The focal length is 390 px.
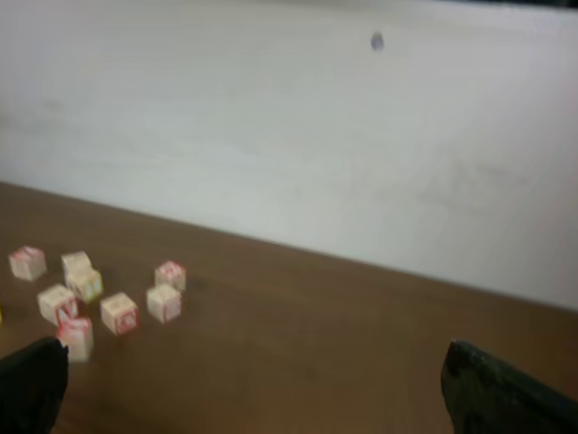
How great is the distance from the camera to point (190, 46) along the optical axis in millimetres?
575

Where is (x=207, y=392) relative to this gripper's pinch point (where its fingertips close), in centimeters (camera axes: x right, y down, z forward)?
(-7.4, 14.3, 29.5)

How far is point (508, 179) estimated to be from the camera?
22.72 inches

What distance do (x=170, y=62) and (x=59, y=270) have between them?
1.155 ft

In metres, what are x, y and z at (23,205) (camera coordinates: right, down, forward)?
(-0.484, -0.021, 0.666)

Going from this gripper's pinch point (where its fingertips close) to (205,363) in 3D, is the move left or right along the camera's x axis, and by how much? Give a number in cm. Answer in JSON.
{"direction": "left", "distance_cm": 8.3}

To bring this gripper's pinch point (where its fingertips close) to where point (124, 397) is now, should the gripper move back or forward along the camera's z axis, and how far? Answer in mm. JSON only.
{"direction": "forward", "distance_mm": 272}

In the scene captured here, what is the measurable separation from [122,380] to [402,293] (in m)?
0.409

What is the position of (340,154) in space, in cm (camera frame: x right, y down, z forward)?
(7.6, -9.4, 60.4)

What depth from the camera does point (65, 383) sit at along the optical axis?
92 mm

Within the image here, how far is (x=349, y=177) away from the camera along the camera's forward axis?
2.025 ft

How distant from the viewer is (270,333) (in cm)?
48.0

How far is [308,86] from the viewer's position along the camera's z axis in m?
0.571

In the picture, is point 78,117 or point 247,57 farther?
point 78,117

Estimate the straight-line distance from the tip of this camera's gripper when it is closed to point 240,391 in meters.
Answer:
0.339

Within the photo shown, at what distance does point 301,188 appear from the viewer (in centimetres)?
63.8

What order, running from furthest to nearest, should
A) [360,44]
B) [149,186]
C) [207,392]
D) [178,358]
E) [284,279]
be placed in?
[149,186] > [284,279] > [360,44] > [178,358] > [207,392]

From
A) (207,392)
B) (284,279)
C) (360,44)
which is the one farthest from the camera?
(284,279)

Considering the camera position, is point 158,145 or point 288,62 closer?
point 288,62

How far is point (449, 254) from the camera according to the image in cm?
64.1

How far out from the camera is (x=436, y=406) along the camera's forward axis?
42.5 centimetres

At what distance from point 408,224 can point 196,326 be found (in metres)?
0.361

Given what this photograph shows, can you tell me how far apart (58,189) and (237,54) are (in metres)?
0.449

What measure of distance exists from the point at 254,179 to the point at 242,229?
9.9cm

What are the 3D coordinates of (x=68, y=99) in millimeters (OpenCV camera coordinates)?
(-386, -205, 646)

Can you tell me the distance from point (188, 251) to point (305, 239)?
0.198m

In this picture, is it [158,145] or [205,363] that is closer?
[205,363]
